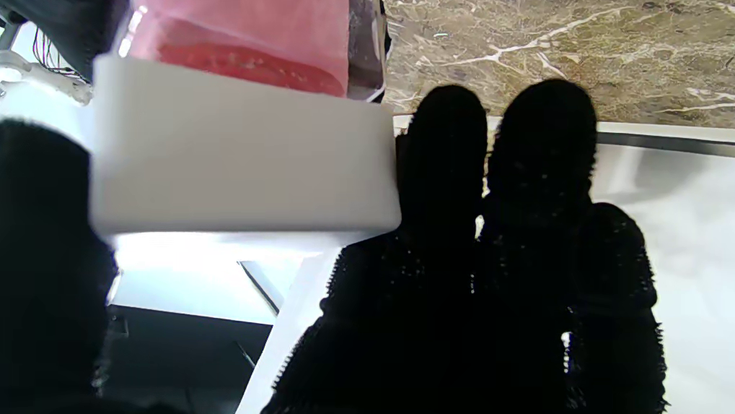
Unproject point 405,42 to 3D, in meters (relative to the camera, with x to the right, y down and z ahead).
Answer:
(0.053, -0.227, 0.546)

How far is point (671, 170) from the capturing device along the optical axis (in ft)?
1.726

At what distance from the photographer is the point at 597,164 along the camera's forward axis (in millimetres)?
607

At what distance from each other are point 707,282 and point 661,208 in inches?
4.40

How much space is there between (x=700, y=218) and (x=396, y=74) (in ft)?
1.603

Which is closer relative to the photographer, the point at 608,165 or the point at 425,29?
the point at 425,29

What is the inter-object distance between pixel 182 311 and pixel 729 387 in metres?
4.509

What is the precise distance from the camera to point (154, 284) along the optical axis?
3994 mm

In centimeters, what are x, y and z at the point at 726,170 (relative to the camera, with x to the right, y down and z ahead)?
(45.8, -4.6, 47.7)

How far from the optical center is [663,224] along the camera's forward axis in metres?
0.513

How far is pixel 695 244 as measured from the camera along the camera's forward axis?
480 millimetres

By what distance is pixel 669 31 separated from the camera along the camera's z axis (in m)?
0.317

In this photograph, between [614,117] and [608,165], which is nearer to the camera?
[614,117]

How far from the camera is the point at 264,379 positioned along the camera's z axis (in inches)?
45.48

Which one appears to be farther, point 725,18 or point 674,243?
point 674,243

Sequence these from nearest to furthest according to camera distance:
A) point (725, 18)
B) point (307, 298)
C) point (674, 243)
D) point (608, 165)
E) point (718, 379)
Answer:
point (725, 18) → point (718, 379) → point (674, 243) → point (608, 165) → point (307, 298)

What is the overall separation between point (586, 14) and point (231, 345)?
4.284 meters

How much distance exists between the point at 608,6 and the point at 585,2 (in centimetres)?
1.9

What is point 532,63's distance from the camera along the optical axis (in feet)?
1.513

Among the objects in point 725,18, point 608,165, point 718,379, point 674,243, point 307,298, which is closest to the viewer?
point 725,18

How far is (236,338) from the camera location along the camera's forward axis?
4.112m

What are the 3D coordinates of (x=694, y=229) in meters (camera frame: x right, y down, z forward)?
(0.422, 0.029, 0.485)

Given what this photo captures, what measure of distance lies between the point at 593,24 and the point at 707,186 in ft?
1.008
